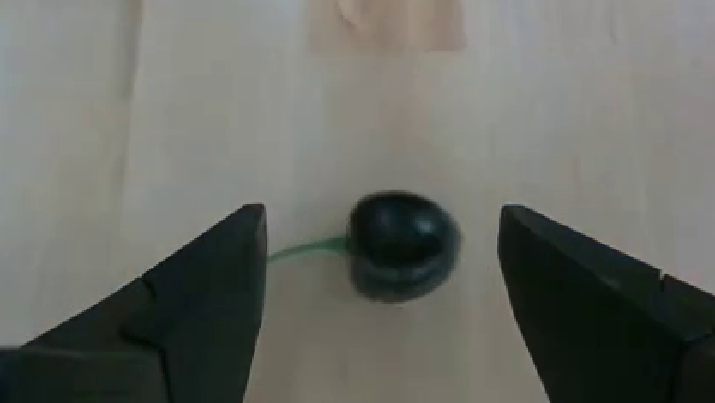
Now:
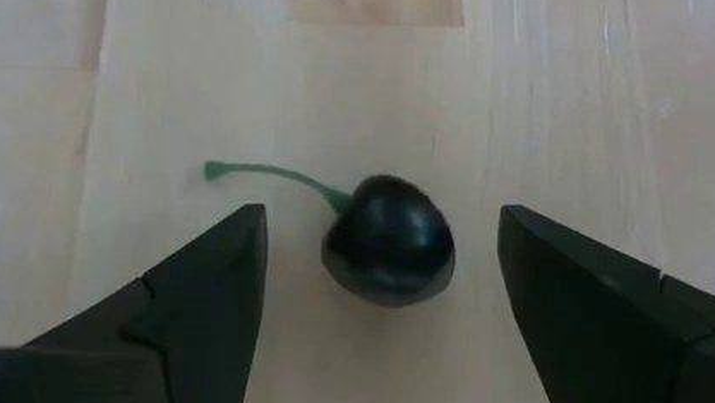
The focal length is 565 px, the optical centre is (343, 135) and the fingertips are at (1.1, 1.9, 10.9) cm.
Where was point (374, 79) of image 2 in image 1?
[384, 101]
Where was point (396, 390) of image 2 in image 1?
[404, 377]
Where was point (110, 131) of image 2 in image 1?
[144, 153]
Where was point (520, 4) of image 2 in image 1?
[517, 28]
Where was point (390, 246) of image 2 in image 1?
[399, 250]
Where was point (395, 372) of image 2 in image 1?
[402, 361]
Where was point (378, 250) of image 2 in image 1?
[388, 254]
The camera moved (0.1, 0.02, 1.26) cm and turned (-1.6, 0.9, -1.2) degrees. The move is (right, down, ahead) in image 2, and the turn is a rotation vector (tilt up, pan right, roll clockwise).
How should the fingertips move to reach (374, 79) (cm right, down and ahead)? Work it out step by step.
Match in image 1: (384, 101)
Lens distortion: small
Corrected for the turn = (384, 101) rotated by (1.6, -0.9, 1.2) degrees = (376, 86)
Parallax in y = 86 − 79 = 7 px, too small to triangulate
Depth by eye ≈ 13.1 cm
Right of the camera = (x − centre x) × depth / focal length = (374 − 343) × 13.1 / 565 = 0.7 cm
Down from the camera = (y − centre y) × depth / focal length = (79 − 135) × 13.1 / 565 = -1.3 cm
Offset = (right, down, depth) − fingertips = (0.7, -1.3, 13.1) − (1.1, 1.9, 10.9) = (-0.4, -3.2, 2.2) cm
Would the fingertips close on that exact spot? no
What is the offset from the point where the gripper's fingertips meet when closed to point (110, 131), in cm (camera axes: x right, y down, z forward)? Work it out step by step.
Match in image 1: (144, 153)
Lens distortion: small
Corrected for the turn = (144, 153) rotated by (1.6, -0.9, 1.2) degrees = (134, 133)
Parallax in x = 134 − 110 = 24 px
Pixels from centre = 134 − 343 = -209 px
Depth = (focal length × move right − pixels from centre × move ahead) / parallax = (565 × 0.1 − (-209) × 1.26) / 24 = (56.5 − (-263.34)) / 24 = 319.84 / 24 = 13.3 cm
Right of the camera = (x − centre x) × depth / focal length = (110 − 343) × 13.3 / 565 = -5.5 cm
Down from the camera = (y − centre y) × depth / focal length = (131 − 135) × 13.3 / 565 = -0.1 cm
Offset = (right, down, depth) − fingertips = (-5.5, -0.1, 13.3) − (1.1, 1.9, 10.9) = (-6.6, -2.0, 2.4) cm
Would the fingertips close on that exact spot? no
